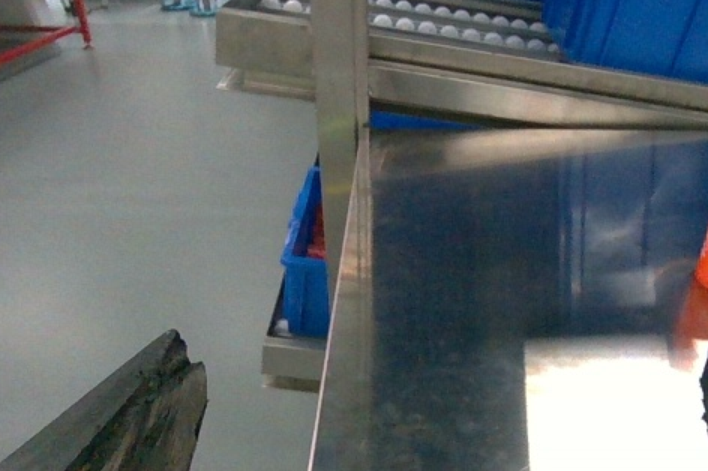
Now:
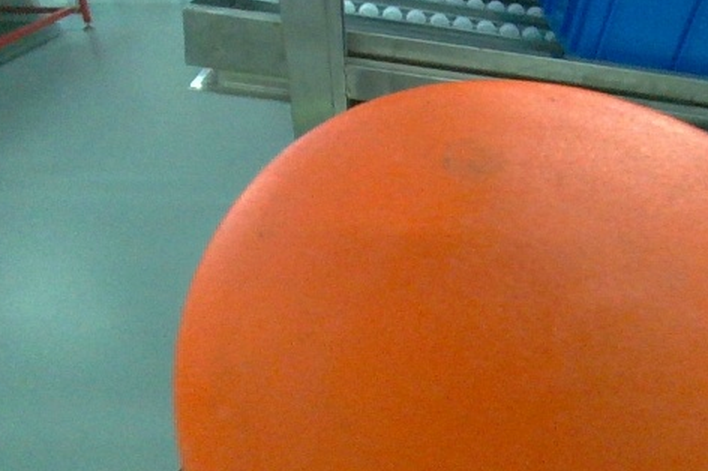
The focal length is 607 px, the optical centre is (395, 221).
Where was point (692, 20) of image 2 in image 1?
[688, 30]
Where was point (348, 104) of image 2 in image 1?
[370, 102]
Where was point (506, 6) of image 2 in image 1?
[510, 22]
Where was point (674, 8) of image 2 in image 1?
[671, 19]
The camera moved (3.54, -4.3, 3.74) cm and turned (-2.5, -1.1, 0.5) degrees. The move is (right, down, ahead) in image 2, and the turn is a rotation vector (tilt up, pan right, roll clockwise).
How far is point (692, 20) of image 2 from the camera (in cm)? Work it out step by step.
Same point in image 1: (688, 30)
Lens distortion: small
Corrected for the turn = (688, 30) rotated by (2.5, 1.1, -0.5) degrees = (705, -4)
Disparity in y = -4 - 20 = -24 px
Pixels from centre = -4 - 221 = -225 px
Depth = (focal length × move down - pixels from centre × move ahead) / disparity = (607 × (-4.3) - (-225) × 3.74) / (-24) = (-2610.1 - (-841.5)) / (-24) = -1768.6 / (-24) = 73.7 cm
